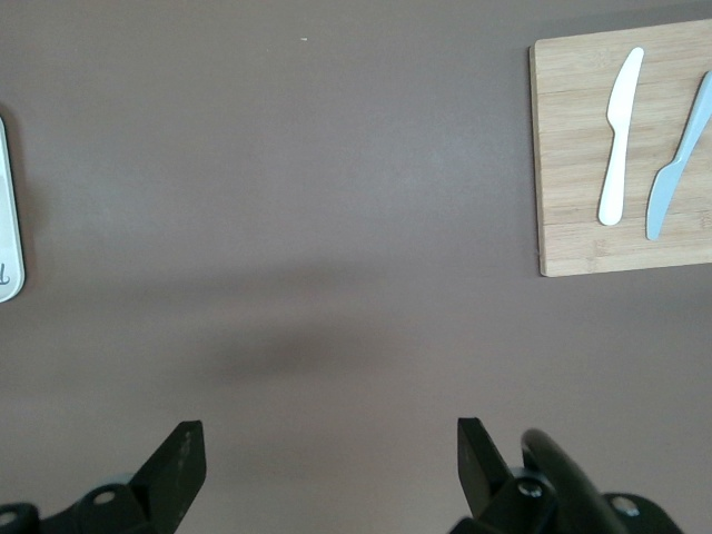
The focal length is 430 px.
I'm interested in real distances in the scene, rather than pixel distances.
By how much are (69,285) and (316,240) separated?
11.16 inches

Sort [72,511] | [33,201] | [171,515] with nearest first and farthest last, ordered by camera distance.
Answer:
[72,511], [171,515], [33,201]

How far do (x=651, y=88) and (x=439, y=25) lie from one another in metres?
0.22

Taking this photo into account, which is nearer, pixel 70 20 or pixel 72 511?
pixel 72 511

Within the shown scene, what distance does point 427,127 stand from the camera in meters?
0.45

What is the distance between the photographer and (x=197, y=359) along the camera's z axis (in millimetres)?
485

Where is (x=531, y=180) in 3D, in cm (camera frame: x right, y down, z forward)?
(18.1, -9.2, 45.0)

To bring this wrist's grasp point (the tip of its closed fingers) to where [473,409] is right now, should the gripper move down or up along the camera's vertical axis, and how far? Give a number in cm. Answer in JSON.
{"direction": "down", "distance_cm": 9.9}

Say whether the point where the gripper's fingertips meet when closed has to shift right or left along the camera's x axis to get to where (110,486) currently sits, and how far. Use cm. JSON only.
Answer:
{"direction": "left", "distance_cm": 5.3}

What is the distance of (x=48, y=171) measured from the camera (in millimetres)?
463

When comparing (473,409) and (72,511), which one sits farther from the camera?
(473,409)

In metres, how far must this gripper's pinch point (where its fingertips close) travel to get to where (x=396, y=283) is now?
0.31

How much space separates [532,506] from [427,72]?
0.43 metres

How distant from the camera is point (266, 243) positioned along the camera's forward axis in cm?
46.6

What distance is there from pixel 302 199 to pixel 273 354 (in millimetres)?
174

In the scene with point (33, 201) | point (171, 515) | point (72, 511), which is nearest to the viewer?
point (72, 511)

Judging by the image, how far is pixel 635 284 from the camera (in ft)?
1.51

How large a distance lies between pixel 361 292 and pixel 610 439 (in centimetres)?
33.0

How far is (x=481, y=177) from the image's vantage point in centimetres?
45.1

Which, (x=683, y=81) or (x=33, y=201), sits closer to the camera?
(x=683, y=81)

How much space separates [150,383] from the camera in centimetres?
49.0

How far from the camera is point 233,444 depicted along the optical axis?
0.50 m

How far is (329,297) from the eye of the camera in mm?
472

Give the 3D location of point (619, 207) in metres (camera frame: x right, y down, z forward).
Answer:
(0.267, -0.063, 0.437)

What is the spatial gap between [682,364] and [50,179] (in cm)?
72.2

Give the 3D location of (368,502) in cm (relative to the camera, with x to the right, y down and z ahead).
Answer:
(1.2, 27.3, 50.1)

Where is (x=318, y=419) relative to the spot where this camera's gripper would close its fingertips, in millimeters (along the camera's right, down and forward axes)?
(-35, 113, 326)
